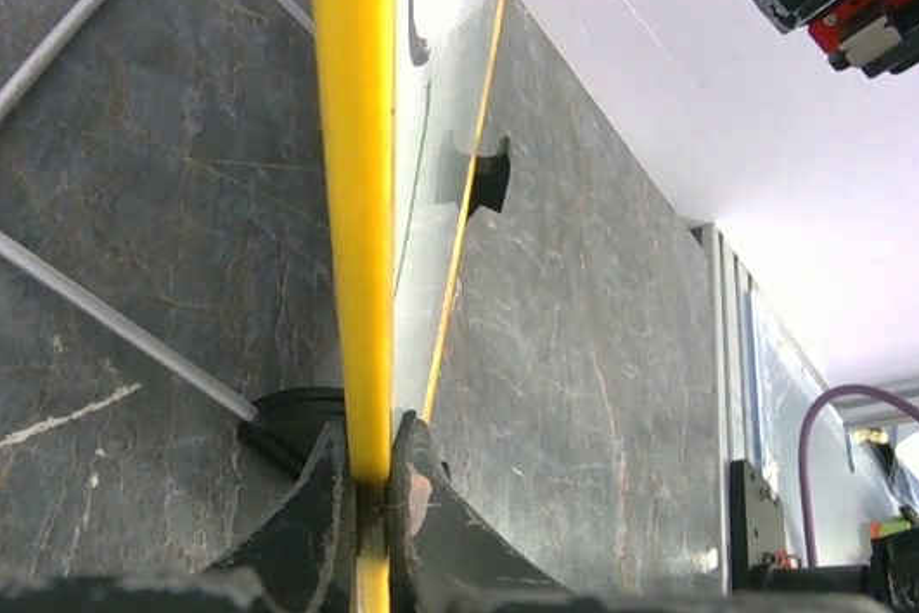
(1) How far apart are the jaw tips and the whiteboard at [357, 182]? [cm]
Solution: I estimate 9.1 cm.
